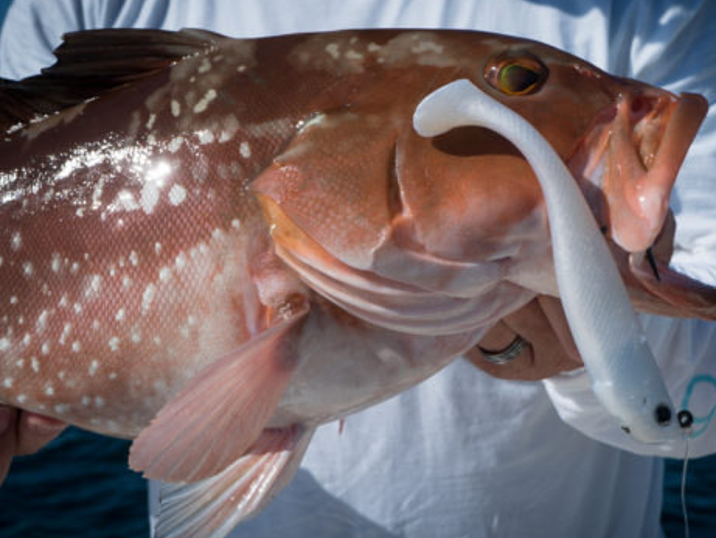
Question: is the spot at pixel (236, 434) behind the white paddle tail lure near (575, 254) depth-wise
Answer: yes

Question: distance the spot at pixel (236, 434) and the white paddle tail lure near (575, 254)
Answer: Looks like 20.7 cm.

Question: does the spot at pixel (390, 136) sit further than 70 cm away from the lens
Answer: no

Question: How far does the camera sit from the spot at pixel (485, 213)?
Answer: 49.4 cm.

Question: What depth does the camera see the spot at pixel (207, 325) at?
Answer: Somewhere near 55.6 cm.

